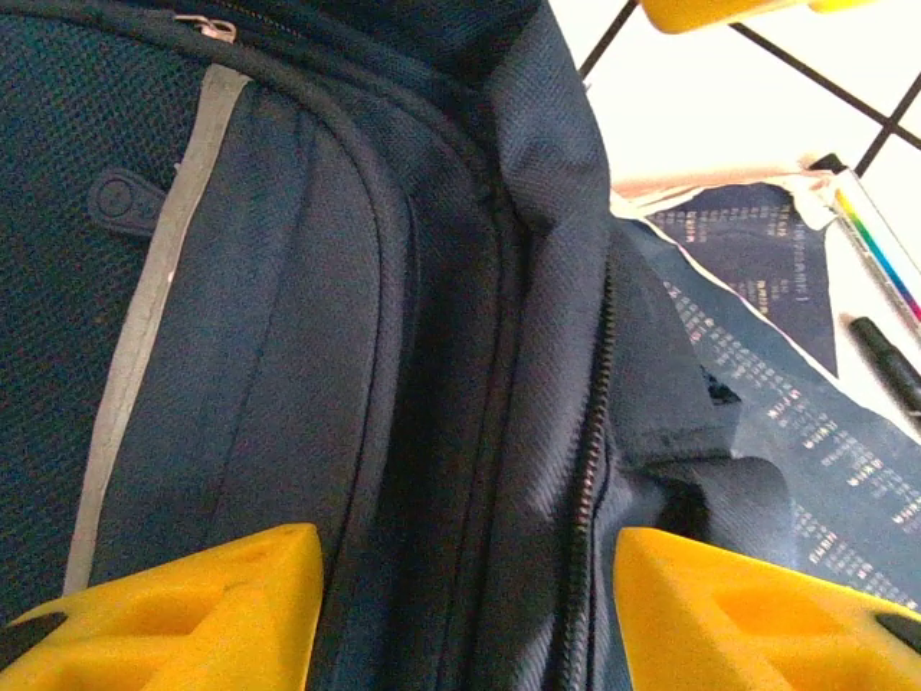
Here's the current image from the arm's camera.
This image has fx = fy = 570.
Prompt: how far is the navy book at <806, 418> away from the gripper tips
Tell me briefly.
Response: The fingertips are 128 millimeters from the navy book at <806, 418>.

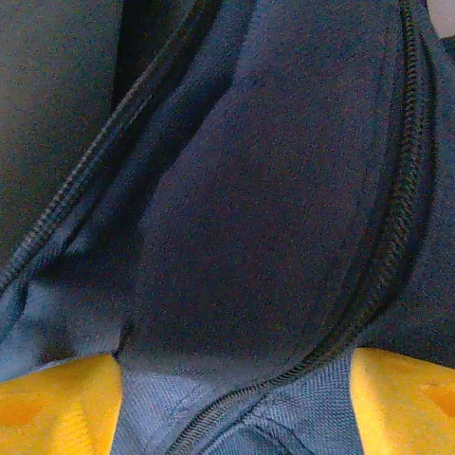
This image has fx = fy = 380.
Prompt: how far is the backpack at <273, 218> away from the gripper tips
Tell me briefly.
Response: The fingertips are 39 millimeters from the backpack at <273, 218>.

